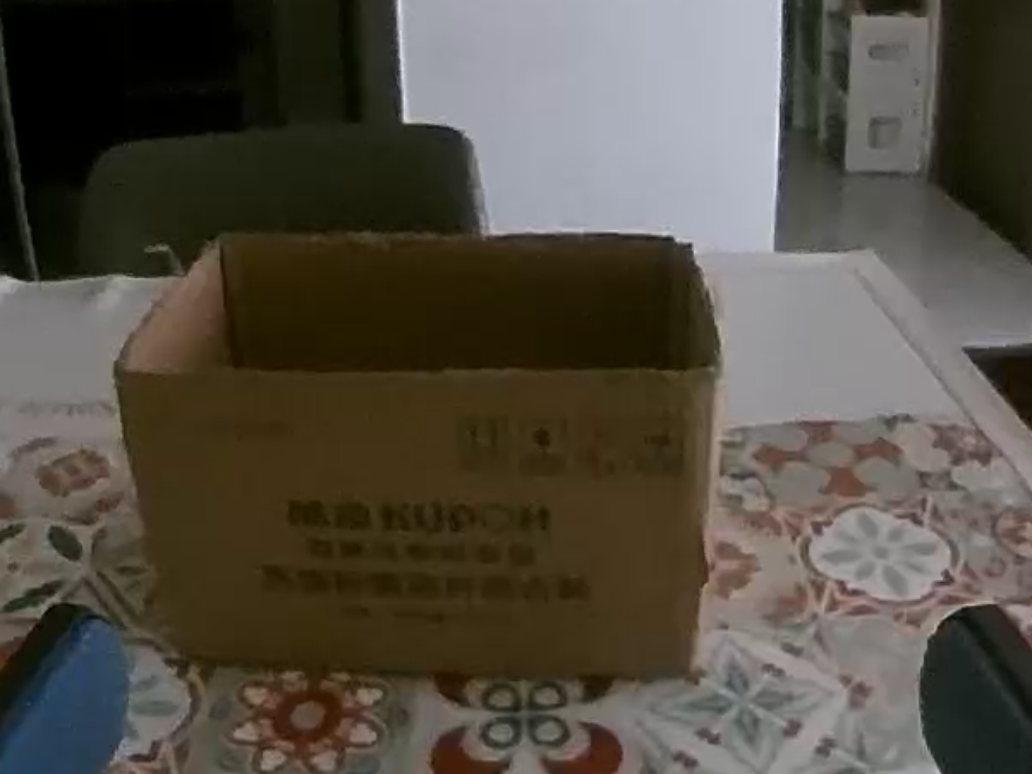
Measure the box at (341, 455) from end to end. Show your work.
True size: about 22.9 cm
Edges: (129, 455), (715, 455)
Apparent size = 715 - 129 = 586 px
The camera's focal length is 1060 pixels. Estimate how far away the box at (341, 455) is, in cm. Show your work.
Depth = focal length * true size / apparent size = 1060 * 22.9 / 586 = 41.4 cm
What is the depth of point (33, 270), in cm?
185.2
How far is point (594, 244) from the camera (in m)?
0.51
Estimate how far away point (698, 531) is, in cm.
39.9
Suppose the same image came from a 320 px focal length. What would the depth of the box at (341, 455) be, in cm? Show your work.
Depth = focal length * true size / apparent size = 320 * 22.9 / 586 = 12.5 cm
